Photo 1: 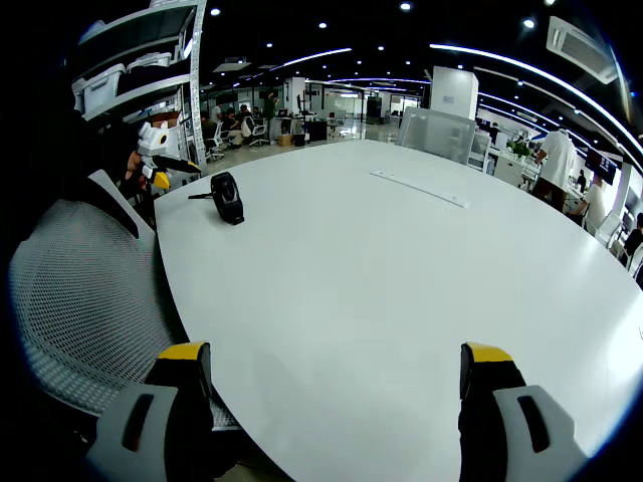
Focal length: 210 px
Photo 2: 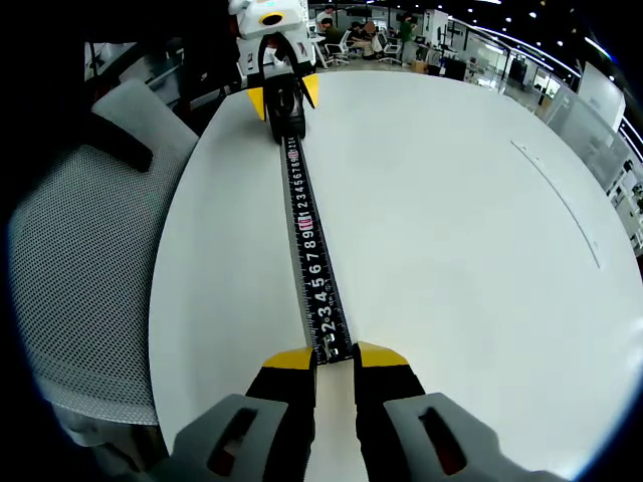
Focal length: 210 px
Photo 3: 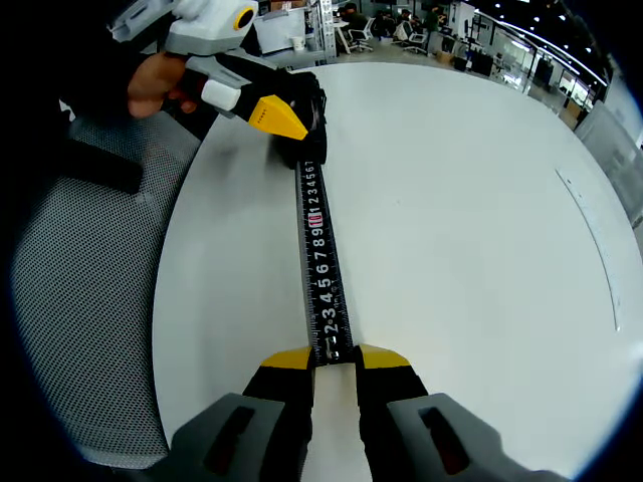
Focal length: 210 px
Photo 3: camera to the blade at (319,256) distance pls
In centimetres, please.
~14.3 centimeters
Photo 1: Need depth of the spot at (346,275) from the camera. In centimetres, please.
~27.8 centimeters
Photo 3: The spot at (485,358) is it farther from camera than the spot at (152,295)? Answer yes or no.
no
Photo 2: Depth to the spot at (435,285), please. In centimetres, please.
~14.3 centimeters
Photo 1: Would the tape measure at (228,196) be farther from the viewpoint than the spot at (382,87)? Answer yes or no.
no
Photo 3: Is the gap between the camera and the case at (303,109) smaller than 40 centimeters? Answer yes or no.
yes
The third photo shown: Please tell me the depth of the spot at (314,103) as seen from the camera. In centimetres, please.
~15.9 centimeters
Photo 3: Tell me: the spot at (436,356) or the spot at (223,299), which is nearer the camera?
the spot at (436,356)
